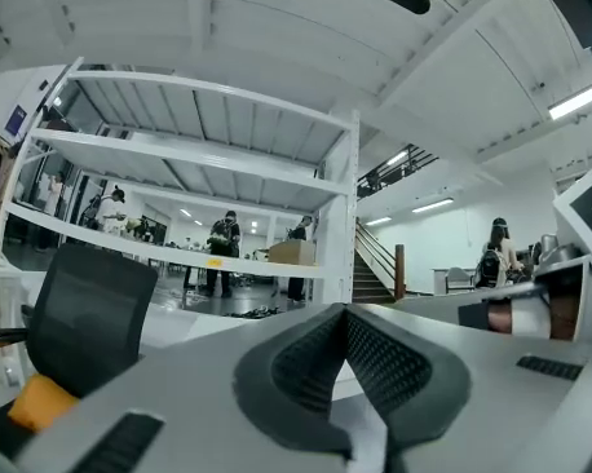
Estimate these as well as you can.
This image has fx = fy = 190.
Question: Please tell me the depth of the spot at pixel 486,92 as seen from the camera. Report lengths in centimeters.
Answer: About 111.9 cm.

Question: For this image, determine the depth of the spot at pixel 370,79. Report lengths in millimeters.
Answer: About 1542 mm.

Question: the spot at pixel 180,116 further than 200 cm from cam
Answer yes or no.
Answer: No.

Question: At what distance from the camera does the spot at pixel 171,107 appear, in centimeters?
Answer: About 106.0 cm.

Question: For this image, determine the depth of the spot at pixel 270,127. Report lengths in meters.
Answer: About 1.169 m.

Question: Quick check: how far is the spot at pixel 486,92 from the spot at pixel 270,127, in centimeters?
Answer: About 234.0 cm.

